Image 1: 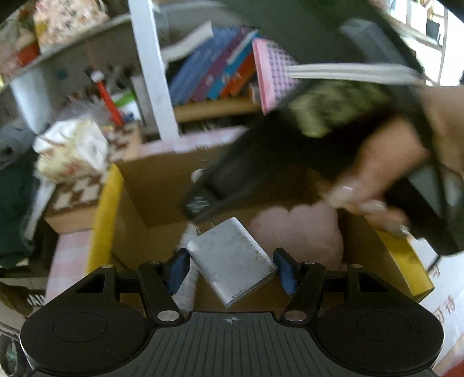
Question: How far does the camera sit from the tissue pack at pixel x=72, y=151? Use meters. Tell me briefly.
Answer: 0.273 meters.

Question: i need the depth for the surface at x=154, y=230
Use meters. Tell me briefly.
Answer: 0.286 meters.

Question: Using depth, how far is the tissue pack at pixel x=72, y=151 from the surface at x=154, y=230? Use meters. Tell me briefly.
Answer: Best guess: 0.192 meters.

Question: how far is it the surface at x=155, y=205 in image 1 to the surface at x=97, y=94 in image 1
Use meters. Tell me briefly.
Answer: About 0.499 meters apart.

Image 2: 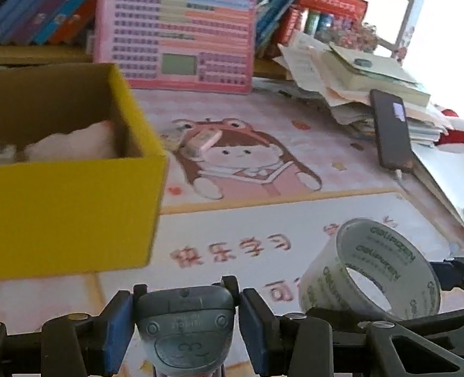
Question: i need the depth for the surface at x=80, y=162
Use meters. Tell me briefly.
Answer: Estimated at 0.262 meters.

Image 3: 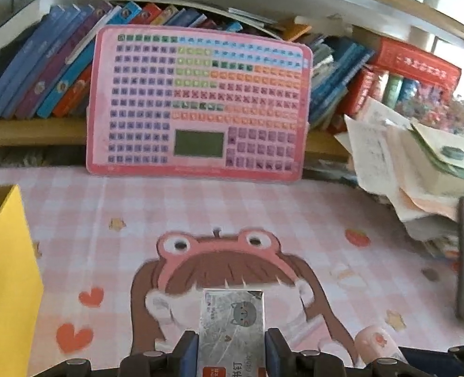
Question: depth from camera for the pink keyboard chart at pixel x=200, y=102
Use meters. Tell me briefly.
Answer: 0.484 meters.

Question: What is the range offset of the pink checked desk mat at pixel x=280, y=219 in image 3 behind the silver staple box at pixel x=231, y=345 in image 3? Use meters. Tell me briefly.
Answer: That's about 0.315 meters.

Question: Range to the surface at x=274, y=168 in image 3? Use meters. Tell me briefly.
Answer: 0.520 meters from the camera.

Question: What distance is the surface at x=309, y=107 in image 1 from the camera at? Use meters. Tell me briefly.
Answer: Close to 0.057 meters.

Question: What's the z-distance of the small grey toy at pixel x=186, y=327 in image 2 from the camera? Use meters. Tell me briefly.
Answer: The depth is 0.126 meters.

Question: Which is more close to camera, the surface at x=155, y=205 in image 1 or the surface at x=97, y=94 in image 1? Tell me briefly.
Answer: Pretty sure it's the surface at x=155, y=205 in image 1.

